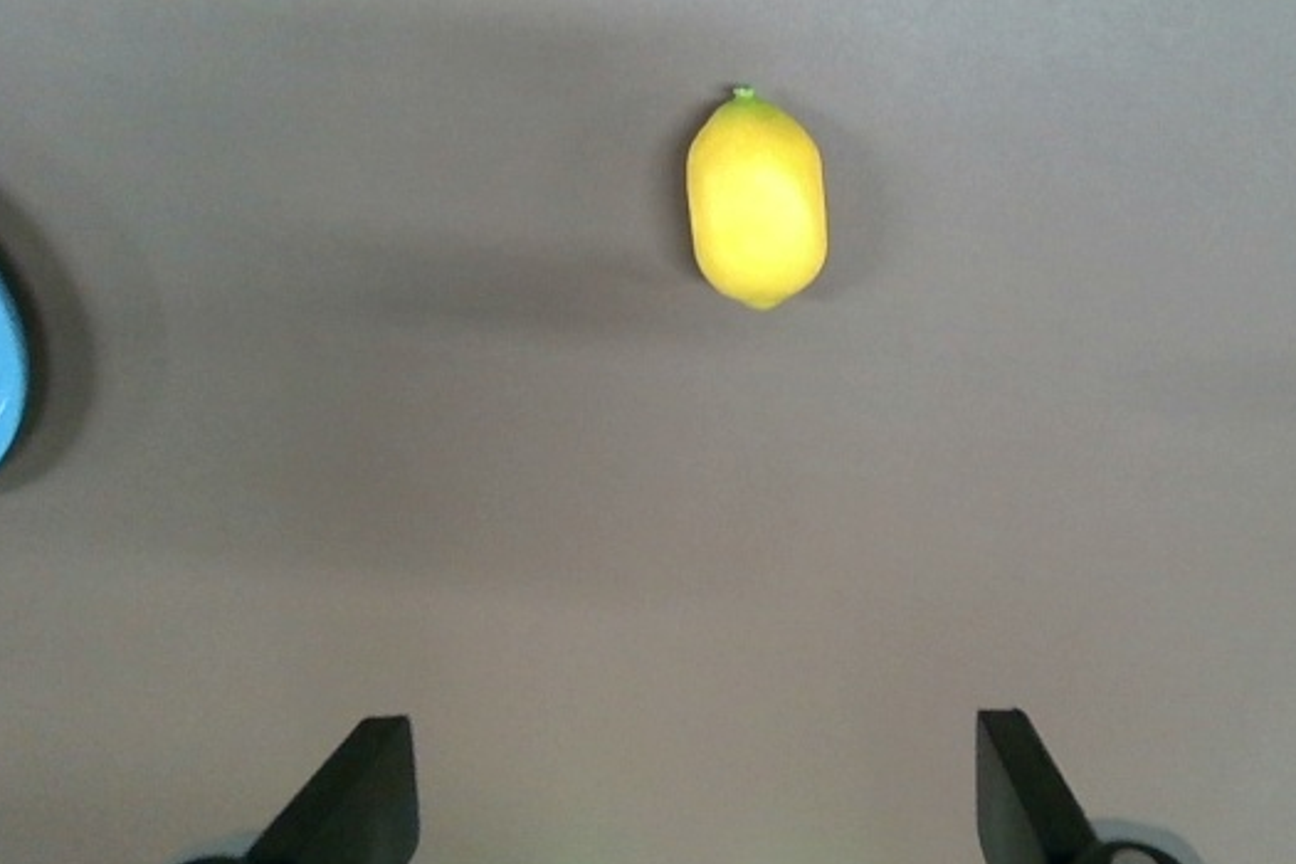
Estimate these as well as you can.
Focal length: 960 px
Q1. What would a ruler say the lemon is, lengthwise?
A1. 0.092 meters

